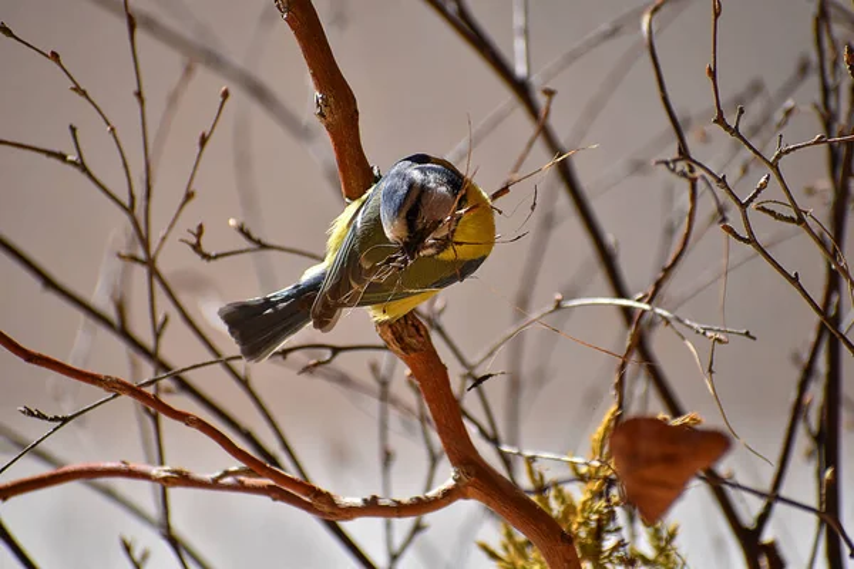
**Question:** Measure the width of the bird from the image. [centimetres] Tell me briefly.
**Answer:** Just about 4.9 cm.

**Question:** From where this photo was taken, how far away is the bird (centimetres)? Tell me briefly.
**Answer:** 52.5 cm or so.

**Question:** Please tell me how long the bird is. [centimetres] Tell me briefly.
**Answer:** Roughly 11.6 cm.

